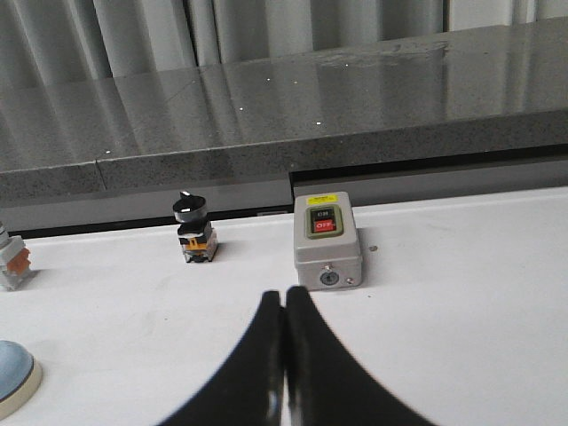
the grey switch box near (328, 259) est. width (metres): 0.055
